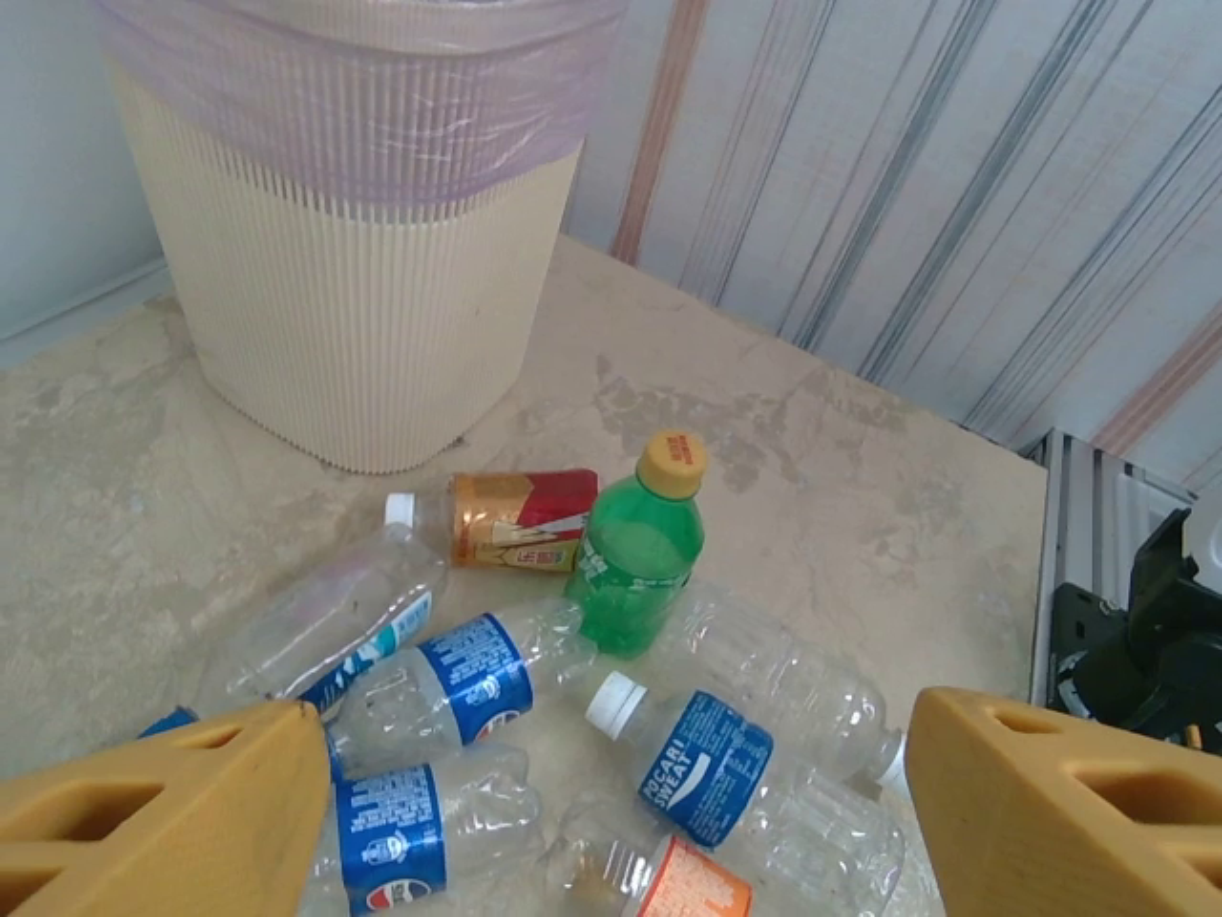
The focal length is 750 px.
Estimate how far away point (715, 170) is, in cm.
73.5
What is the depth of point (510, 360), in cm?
55.6
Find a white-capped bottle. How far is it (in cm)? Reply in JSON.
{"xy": [434, 698], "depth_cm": 35.4}
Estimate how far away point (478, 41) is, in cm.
30.5
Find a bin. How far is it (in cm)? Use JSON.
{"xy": [358, 163], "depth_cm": 33.2}
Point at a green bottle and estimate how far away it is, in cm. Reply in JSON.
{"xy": [642, 543], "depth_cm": 37.1}
